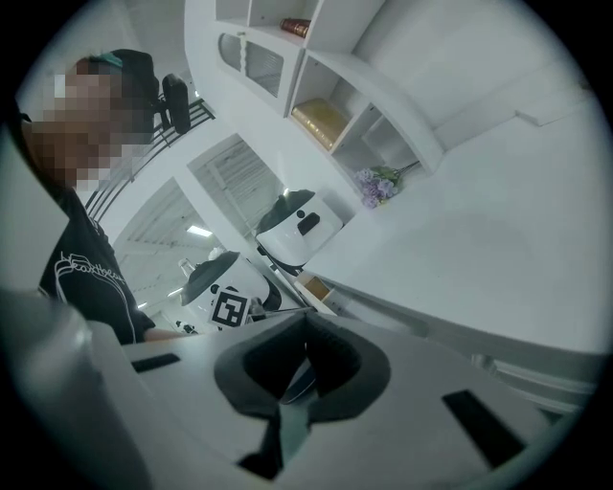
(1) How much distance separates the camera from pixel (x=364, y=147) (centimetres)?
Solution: 55.9 cm
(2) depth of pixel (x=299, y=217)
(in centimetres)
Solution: 87.2 cm
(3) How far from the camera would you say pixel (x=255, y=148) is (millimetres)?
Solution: 1493 mm
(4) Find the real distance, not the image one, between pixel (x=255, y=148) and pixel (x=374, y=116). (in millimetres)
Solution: 1548 mm
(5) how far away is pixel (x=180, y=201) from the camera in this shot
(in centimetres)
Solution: 203.6 cm
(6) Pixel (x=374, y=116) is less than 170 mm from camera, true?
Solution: No
